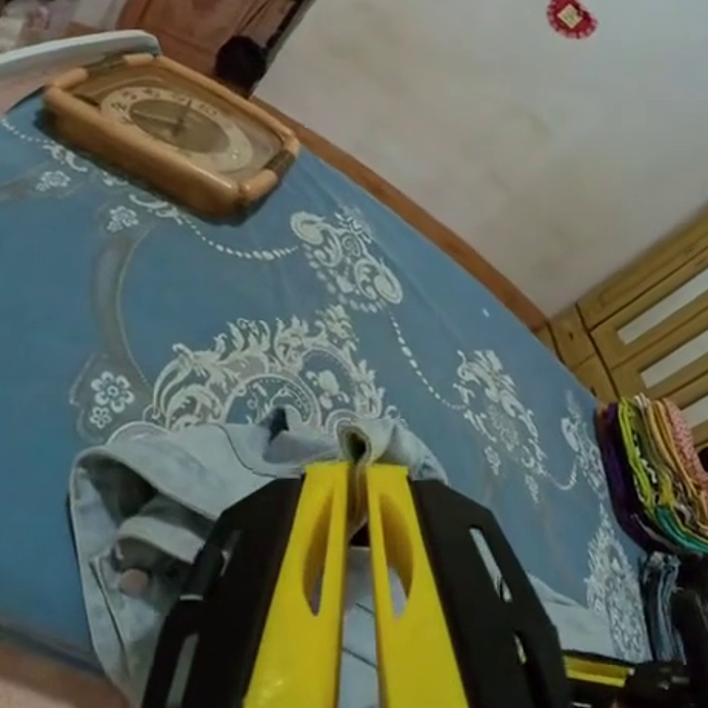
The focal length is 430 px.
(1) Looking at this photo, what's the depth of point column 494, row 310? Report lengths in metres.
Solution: Approximately 1.253 m
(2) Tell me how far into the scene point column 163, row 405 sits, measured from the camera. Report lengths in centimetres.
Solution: Approximately 43.7 cm
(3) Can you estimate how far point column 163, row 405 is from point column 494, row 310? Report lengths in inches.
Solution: Approximately 40.8 in
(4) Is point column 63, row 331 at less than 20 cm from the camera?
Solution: No
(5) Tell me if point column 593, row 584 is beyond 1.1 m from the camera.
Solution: No
